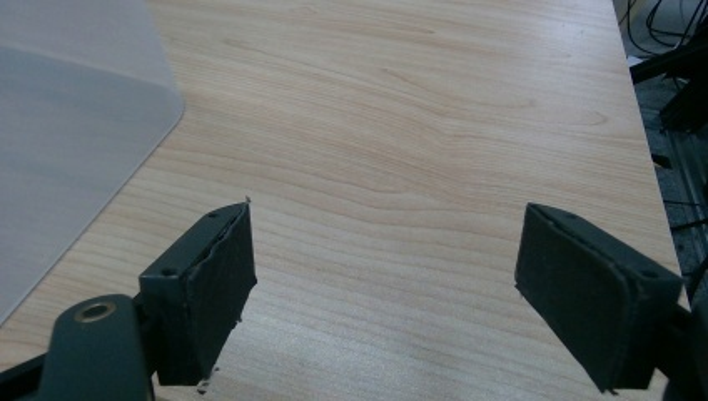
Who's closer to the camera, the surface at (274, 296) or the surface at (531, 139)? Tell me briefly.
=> Looks like the surface at (274, 296).
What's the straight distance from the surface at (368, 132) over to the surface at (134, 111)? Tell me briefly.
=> Estimated: 12.0 cm.
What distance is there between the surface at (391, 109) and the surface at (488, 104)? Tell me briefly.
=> Around 6.0 cm, point to point.
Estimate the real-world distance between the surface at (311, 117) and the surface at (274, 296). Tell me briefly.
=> Roughly 10.8 cm.
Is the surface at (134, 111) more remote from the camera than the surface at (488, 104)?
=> nope
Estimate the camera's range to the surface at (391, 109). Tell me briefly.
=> Maybe 21.8 cm.
